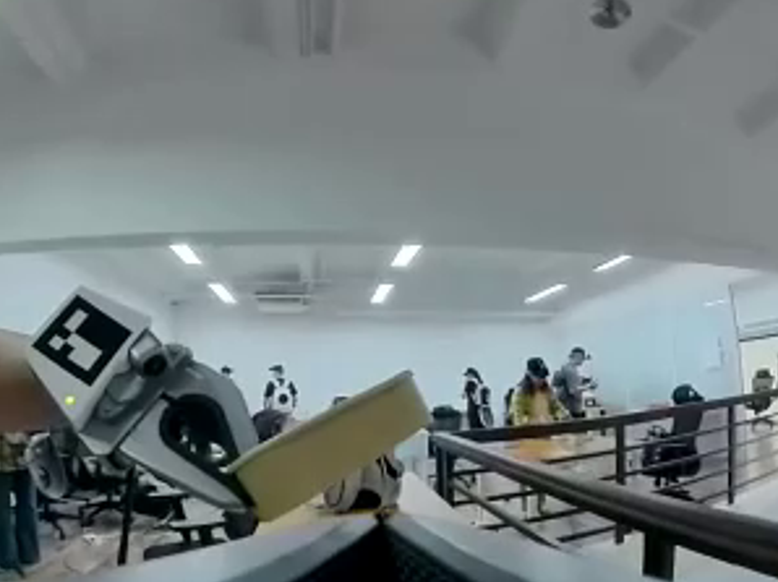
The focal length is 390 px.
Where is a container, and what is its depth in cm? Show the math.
Location: (335, 439)
Edges: (247, 492), (423, 401)
Span in pixels = √((423 - 247)² + (492 - 401)²) = 198 px
True span ≈ 14.5 cm
Distance = focal length × true span / span in pixels = 390 × 14.5 / 198 = 28.6 cm
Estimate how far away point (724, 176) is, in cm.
282.7
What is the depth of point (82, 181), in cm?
212.0
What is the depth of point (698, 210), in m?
2.754
